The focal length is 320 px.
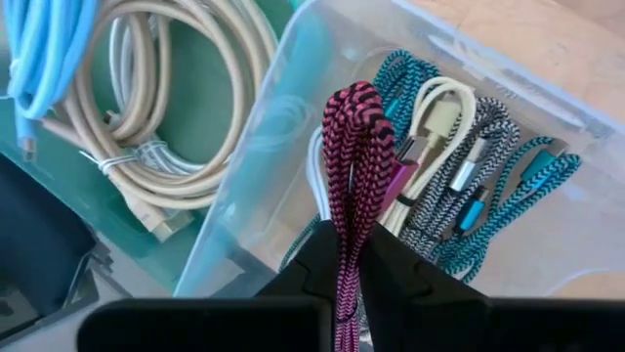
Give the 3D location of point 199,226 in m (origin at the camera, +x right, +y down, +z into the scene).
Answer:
(-0.088, 0.037, 0.244)

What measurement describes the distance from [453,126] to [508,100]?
31 millimetres

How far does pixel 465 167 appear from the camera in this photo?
0.519ft

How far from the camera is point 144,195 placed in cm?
21.5

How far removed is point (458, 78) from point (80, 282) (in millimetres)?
1348

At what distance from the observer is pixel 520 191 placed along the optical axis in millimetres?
157

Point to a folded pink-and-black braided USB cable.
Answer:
[349,167]

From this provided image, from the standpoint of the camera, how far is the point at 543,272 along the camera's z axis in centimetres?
17.9

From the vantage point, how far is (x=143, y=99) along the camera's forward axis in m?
0.214

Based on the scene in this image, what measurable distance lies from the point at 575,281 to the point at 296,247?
0.169m

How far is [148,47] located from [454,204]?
8.38 inches

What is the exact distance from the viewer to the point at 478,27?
15.4cm

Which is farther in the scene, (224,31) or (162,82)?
(162,82)

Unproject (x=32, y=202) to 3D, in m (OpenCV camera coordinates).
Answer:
(-0.847, 0.074, 0.942)

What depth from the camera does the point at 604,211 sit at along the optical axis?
0.523ft

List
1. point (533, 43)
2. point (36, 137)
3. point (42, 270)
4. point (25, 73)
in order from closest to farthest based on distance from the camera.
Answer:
point (533, 43)
point (25, 73)
point (36, 137)
point (42, 270)

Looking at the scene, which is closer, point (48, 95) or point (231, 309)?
point (231, 309)

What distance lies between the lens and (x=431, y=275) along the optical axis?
6.5cm
